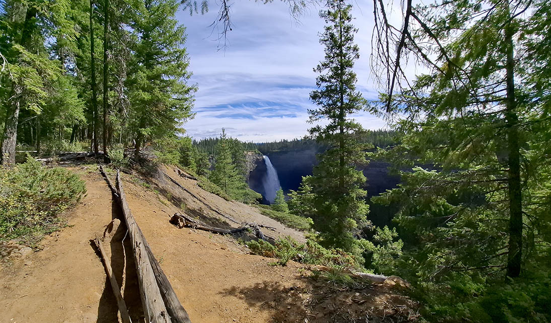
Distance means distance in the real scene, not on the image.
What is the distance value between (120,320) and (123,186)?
22.0ft

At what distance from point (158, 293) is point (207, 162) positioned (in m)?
43.8

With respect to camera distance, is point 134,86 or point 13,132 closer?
point 13,132

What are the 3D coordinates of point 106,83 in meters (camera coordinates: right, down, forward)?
(-7.37, -3.39, 10.35)

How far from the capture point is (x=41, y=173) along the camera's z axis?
6.15m

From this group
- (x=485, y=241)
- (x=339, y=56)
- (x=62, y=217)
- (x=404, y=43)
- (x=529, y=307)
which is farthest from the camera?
(x=339, y=56)

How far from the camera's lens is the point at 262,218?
71.5ft

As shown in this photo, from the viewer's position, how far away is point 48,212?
5.35m

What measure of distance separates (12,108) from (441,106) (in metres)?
12.0

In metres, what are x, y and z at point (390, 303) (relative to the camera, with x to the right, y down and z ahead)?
(1.69, 2.10, 3.55)

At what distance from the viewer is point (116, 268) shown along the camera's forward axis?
423cm

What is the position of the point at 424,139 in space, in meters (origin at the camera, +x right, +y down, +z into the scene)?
(3.00, -0.43, 4.94)

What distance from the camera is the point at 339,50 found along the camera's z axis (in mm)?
10415

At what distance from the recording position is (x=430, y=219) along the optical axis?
551 cm

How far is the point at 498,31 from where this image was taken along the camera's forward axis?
3.26 meters

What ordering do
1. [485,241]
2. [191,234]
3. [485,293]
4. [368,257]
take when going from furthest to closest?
[368,257], [191,234], [485,241], [485,293]

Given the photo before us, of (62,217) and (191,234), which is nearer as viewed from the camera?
(62,217)

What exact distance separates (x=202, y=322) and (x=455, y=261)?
457 centimetres

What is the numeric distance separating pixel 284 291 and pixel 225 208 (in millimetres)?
14695

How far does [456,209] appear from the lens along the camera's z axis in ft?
16.8

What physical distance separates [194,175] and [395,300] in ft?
75.1

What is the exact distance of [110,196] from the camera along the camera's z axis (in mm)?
7466

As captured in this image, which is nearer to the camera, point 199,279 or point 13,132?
point 199,279
